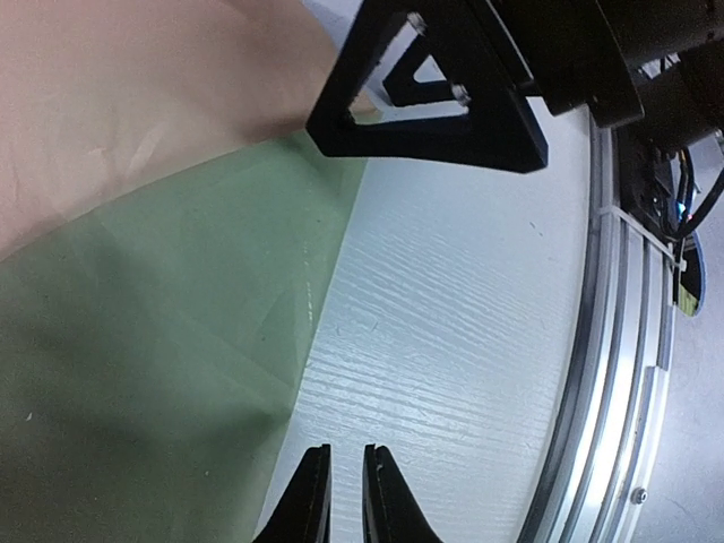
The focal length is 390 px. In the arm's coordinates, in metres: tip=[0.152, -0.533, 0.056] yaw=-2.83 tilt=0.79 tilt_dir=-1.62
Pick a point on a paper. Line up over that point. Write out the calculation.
Paper: pixel (160, 317)
Where the gripper would land: (311, 432)
Offset right in the image ≈ -0.059 m
Offset up in the image ≈ 0.041 m
Image right, in the arm's axes = (cos(yaw), sin(yaw)) = (cos(-2.83), sin(-2.83)) = (-0.952, -0.307)
Image up, in the arm's axes = (-sin(yaw), cos(yaw)) = (0.307, -0.952)
Move = offset right × image right + offset up × image up = -0.059 × (-0.952, -0.307) + 0.041 × (0.307, -0.952) = (0.069, -0.021) m
New position = tip + move = (0.152, -0.533) + (0.069, -0.021) = (0.221, -0.554) m
Distance to move = √(0.069² + (-0.021)²) = 0.072 m
Lined up before moving (within 0.02 m)? 0.072 ≥ 0.02, so no
